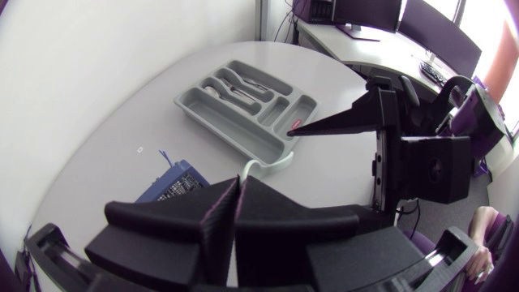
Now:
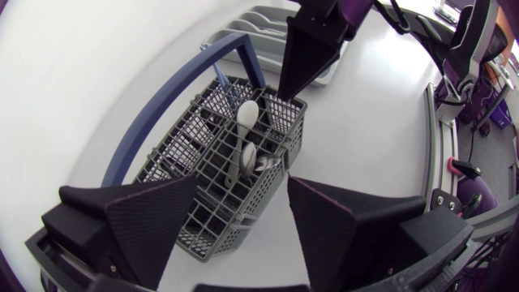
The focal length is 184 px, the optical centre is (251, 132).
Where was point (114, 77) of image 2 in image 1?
[94, 108]
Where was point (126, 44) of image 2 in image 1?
[108, 77]
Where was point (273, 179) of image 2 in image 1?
hidden
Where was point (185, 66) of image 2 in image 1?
[142, 199]
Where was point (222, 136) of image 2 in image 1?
hidden
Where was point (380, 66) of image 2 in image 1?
[338, 148]
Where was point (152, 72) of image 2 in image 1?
[128, 111]
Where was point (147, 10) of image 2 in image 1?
[132, 44]
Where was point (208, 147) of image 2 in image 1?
hidden
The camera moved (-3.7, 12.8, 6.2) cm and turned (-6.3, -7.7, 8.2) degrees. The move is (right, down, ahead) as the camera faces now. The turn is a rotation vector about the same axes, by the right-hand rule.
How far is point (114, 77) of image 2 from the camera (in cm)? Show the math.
Match in image 1: (94, 108)
Lens distortion: too large to triangulate
Depth ~ 50.2 cm
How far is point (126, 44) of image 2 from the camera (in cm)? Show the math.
Match in image 1: (108, 77)
Lens distortion: too large to triangulate
Depth ~ 48.8 cm
